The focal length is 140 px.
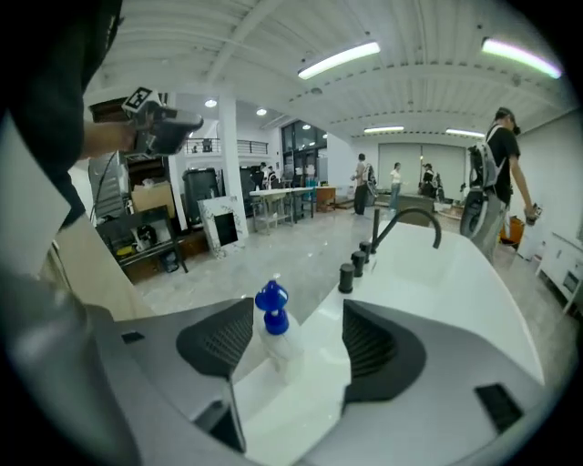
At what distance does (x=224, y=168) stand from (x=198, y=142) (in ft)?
21.785

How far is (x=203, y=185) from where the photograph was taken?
6.508 ft

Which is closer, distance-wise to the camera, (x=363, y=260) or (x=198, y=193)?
(x=363, y=260)

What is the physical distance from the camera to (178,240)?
1653 mm

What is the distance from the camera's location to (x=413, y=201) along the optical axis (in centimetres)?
139.1

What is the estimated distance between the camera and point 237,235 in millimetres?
1891

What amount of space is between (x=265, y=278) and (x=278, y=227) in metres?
1.721

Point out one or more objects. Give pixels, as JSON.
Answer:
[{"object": "bottle", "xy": [273, 335]}]

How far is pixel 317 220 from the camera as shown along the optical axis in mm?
3332

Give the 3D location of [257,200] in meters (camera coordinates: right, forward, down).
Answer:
(-0.789, 2.771, -0.686)

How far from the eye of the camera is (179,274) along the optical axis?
139.2cm

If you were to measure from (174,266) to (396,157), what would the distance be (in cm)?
719.8

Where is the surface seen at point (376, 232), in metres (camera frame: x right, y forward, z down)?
(0.409, 0.632, -0.005)

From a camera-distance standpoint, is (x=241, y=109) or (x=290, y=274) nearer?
(x=290, y=274)

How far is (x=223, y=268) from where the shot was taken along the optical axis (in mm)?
1555

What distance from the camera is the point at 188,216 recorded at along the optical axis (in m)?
2.025

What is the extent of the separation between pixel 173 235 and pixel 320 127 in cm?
470.8

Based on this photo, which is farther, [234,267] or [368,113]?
[368,113]
